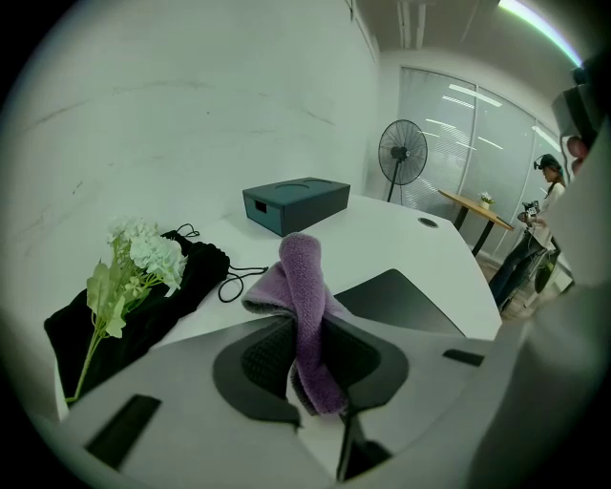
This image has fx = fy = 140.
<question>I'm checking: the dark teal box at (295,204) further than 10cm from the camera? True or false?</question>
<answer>true</answer>
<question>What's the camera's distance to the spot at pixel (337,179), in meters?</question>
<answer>0.919m</answer>
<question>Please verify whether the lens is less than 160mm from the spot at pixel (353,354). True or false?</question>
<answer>true</answer>
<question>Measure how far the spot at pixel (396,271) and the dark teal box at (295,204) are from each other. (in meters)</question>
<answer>0.193m</answer>
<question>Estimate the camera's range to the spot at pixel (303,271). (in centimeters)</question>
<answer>10.7cm</answer>
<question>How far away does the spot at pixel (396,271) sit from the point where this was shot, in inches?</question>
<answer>6.9in</answer>
